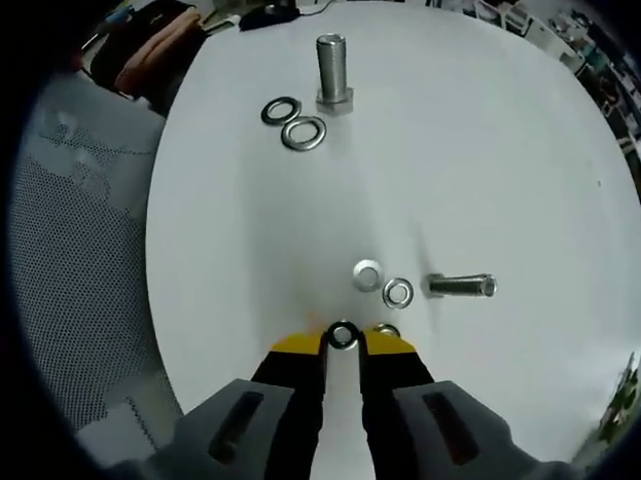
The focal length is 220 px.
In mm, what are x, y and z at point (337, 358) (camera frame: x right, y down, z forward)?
(10, 75, 123)

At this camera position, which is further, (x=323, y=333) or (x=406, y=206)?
(x=406, y=206)

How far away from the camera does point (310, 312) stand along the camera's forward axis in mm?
131

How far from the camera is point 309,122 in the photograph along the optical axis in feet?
0.523

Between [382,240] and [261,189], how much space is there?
9.2 cm

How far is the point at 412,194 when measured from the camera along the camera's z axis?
138 mm

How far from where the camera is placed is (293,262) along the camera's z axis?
0.455 ft

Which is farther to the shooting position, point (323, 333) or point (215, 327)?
point (215, 327)

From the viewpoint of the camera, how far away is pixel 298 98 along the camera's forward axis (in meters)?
0.169

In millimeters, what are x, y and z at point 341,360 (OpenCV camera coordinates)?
(12, 76, 122)

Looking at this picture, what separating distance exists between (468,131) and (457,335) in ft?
0.558

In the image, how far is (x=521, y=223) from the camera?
0.122m

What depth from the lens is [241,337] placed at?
0.436 ft

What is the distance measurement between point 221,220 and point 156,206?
3.48 inches

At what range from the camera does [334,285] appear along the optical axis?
13.3cm

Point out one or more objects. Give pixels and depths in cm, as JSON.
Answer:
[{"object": "white table", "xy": [228, 248], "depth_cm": 14.7}, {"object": "washer", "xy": [344, 336], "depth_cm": 12.5}, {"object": "upright threaded stud", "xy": [333, 71], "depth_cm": 11.9}]

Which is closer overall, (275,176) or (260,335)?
(260,335)

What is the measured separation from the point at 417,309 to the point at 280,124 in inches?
6.88
